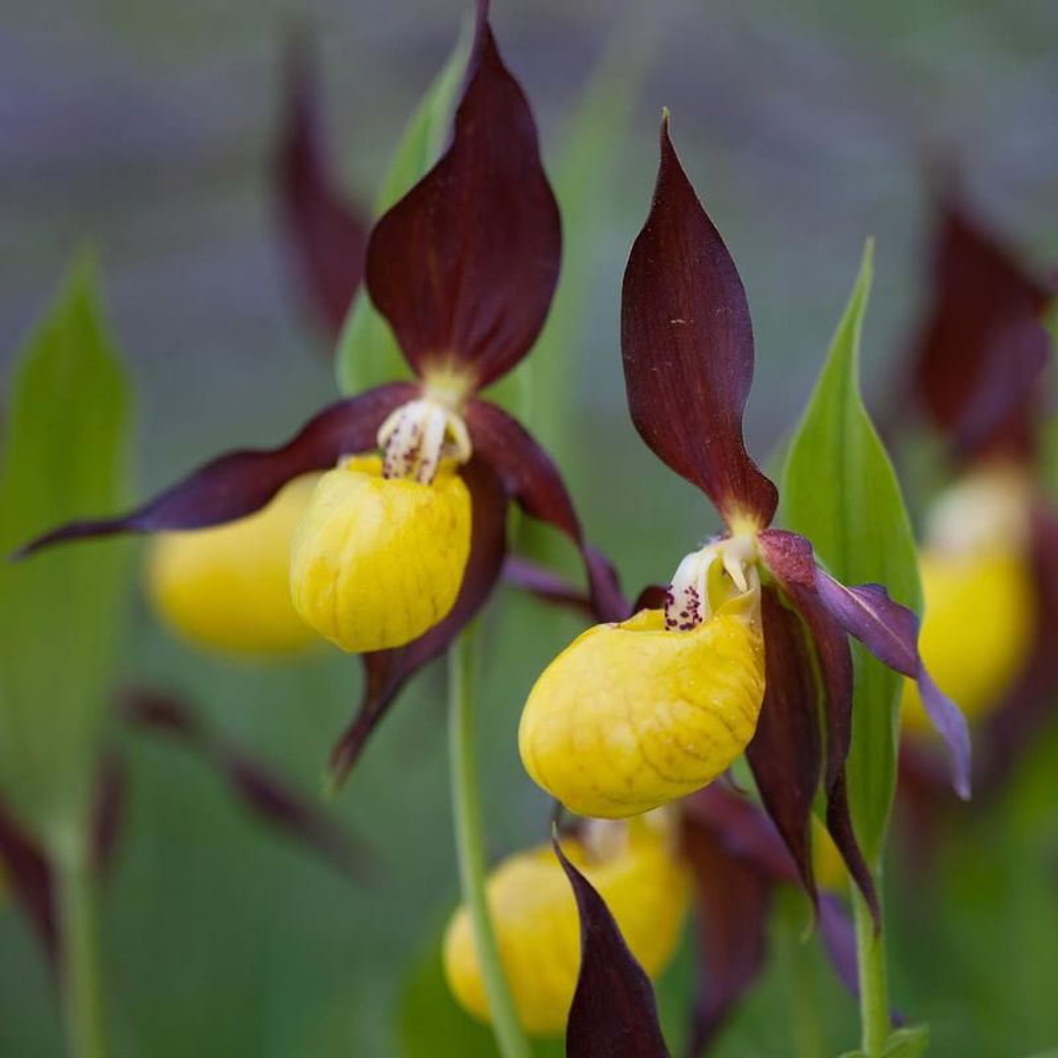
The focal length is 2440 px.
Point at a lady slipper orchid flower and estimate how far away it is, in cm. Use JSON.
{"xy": [724, 593], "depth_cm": 29.6}
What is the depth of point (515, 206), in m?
0.309
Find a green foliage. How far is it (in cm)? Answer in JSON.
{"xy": [857, 545], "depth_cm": 29.4}
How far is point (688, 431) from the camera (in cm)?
28.4
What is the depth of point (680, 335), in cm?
27.6
